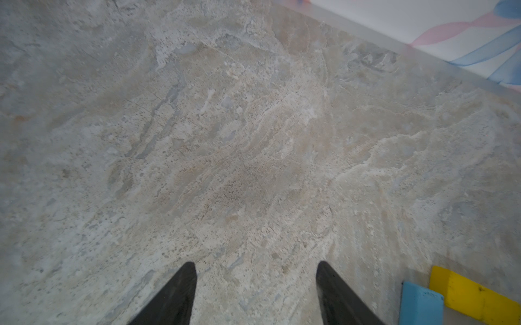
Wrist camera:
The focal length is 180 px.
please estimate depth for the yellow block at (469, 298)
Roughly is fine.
Looks like 169mm.
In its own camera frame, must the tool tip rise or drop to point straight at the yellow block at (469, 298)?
Down, toward the yellow block at (469, 298).
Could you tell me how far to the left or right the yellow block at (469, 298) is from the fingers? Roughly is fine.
Maybe 197mm right.
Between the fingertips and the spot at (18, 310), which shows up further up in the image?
In the image, the fingertips appear further up.
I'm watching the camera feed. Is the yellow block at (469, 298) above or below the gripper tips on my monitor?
The yellow block at (469, 298) appears below the gripper tips in the frame.
